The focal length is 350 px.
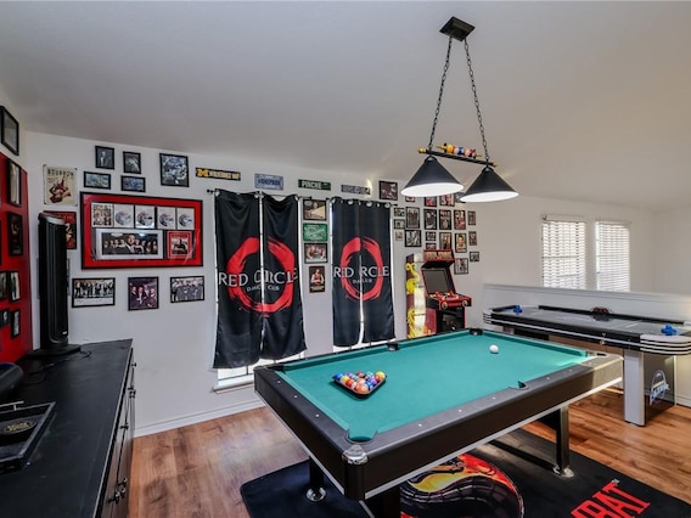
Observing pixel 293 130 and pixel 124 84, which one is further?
pixel 293 130

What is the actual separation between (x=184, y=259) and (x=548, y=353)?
3.02 m

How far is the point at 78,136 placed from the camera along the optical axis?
2.71 m

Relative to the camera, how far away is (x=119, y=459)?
1.39 metres

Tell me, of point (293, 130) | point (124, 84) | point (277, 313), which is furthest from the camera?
point (277, 313)

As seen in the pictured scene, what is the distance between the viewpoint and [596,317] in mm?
3627

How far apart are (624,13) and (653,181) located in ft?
14.3

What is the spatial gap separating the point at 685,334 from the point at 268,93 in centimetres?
374

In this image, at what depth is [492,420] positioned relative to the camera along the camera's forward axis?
152 cm

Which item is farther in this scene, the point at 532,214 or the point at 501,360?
the point at 532,214

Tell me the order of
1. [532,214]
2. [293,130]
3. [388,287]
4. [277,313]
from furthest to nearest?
[532,214]
[388,287]
[277,313]
[293,130]

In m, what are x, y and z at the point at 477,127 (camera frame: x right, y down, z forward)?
(1.21, -1.21, 3.19)

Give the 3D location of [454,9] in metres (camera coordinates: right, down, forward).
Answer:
(0.57, -1.32, 1.83)

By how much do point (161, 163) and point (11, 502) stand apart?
2.76m

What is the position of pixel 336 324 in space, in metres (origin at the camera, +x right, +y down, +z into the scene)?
(-0.10, 0.72, 3.83)

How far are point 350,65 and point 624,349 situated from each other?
10.4 ft

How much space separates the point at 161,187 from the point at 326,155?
1.56 meters

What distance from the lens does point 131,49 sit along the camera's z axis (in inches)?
73.5

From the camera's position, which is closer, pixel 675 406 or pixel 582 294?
pixel 675 406

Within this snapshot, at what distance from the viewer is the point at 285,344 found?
3503mm

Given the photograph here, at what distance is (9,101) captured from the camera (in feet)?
7.12

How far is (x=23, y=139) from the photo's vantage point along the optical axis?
2.49m

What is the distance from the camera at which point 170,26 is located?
1.74m
